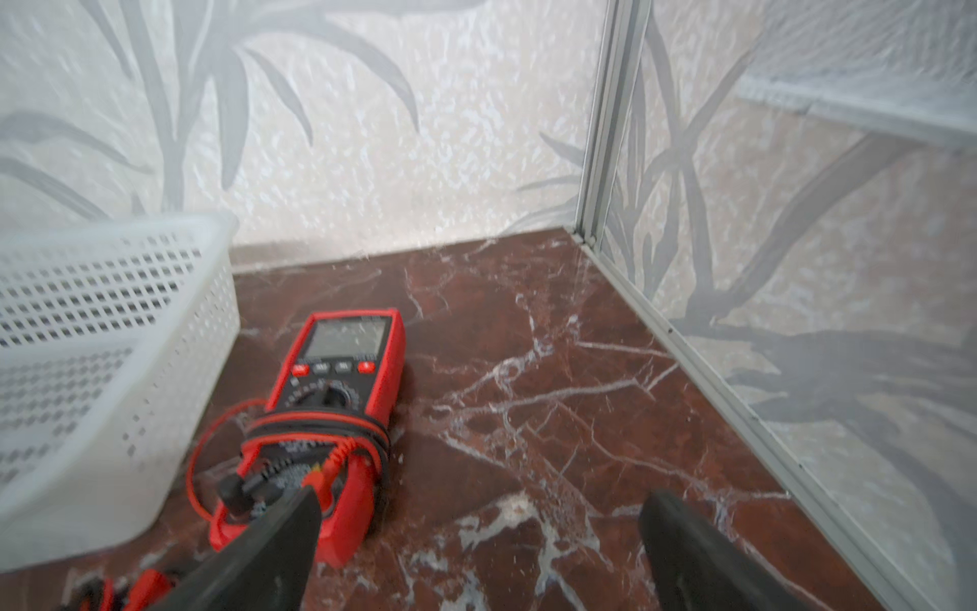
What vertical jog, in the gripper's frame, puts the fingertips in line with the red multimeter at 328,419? 5.7 cm down
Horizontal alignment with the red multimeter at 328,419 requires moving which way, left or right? Left
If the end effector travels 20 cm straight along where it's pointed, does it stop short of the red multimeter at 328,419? No
